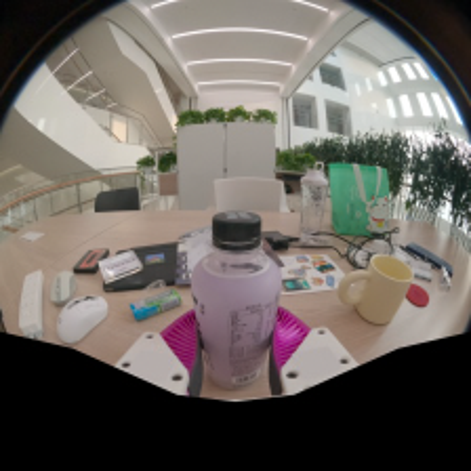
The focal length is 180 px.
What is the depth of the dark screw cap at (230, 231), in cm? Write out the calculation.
Real size ~ 2.3 cm
Edge pixels: (213, 231), (261, 231)
Apparent size = 261 - 213 = 48 px
Distance = focal length * real size / apparent size = 180 * 2.3 / 48 = 8.6 cm
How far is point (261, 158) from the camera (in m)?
2.695
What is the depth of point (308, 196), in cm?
52.7
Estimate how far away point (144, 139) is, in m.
4.934
